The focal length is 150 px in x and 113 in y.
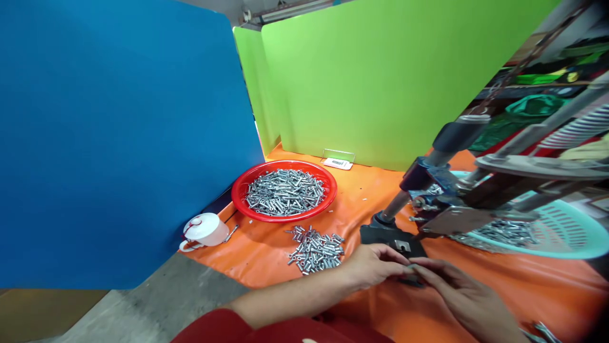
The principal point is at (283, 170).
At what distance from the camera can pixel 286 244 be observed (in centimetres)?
41.1

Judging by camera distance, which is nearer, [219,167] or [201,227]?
[201,227]

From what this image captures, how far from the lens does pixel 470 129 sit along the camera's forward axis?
192 mm

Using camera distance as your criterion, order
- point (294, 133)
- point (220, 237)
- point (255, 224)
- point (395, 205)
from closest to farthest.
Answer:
point (395, 205) → point (220, 237) → point (255, 224) → point (294, 133)

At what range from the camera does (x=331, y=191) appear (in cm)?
44.8

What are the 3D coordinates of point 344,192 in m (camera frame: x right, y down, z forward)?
(0.227, 0.110, 0.550)

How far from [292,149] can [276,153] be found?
100 millimetres

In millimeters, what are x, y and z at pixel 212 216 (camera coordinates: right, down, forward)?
(-195, 168, 409)

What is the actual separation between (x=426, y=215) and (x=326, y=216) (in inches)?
11.25

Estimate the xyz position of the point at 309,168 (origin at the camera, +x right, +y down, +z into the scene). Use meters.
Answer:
(0.112, -0.010, 0.631)

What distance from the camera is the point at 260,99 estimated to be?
1.996 ft

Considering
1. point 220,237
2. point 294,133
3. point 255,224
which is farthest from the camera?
point 294,133

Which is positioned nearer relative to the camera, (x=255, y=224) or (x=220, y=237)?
(x=220, y=237)

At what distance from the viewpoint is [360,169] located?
0.658 m

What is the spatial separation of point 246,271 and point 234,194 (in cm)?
26.2

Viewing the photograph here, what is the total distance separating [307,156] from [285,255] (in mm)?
572

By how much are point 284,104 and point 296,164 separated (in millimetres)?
336

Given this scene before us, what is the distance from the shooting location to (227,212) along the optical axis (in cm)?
52.9

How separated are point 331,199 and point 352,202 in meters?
0.132

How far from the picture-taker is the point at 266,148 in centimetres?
81.8

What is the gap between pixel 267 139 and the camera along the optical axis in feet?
2.567

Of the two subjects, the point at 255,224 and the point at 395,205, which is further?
the point at 255,224

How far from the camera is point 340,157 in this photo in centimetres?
70.2
